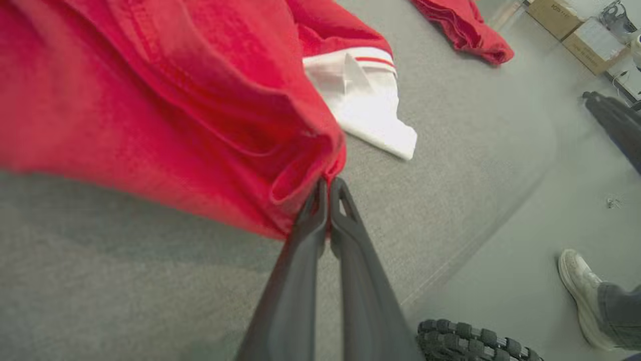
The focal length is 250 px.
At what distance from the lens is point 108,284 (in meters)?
0.12

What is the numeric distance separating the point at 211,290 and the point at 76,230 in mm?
77

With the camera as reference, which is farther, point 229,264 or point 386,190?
point 386,190

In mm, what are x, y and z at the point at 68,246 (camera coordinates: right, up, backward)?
(-128, -38, -117)

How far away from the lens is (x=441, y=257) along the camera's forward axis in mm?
196

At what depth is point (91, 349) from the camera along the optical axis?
0.10m

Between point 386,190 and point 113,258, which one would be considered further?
point 386,190

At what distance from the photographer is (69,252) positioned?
116mm

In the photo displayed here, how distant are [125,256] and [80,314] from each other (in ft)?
0.10

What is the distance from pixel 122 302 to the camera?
115 millimetres

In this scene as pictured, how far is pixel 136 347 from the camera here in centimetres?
10.9

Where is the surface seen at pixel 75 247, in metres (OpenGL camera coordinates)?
(-0.126, -0.039, -0.118)

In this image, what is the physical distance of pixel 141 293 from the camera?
11.9cm

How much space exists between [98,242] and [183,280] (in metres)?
0.05

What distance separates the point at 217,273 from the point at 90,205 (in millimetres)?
79

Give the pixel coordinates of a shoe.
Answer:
[575,281]

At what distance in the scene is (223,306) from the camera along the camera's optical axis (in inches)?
5.11
